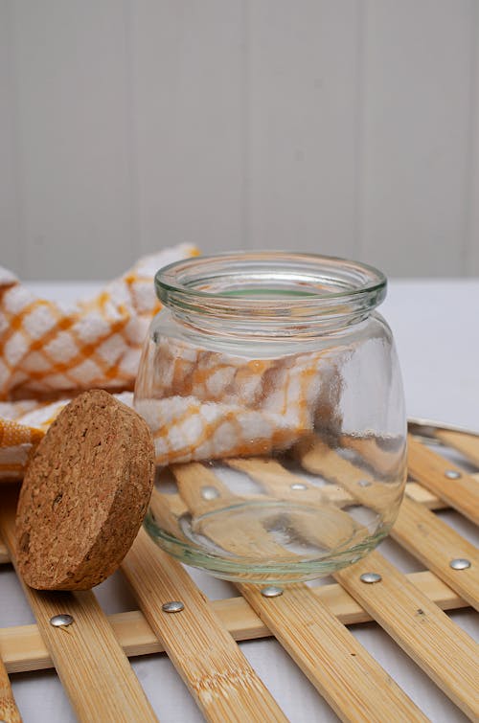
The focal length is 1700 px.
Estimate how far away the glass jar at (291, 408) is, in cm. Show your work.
Opposite edges: (268, 253), (268, 585)
Actual size ≈ 10.9 cm
Size in pixels = 585 − 253 = 332 px
Distance from the camera = focal length × actual size ÷ size in pixels = 1700 × 10.9 ÷ 332 = 55.8 cm
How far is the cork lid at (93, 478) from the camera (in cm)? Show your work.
Opposite edges: (112, 394), (42, 590)
Actual size ≈ 6.4 cm
Size in pixels = √((112 − 42)² + (590 − 394)²) = 208 px
Distance from the camera = focal length × actual size ÷ size in pixels = 1700 × 6.4 ÷ 208 = 52.3 cm
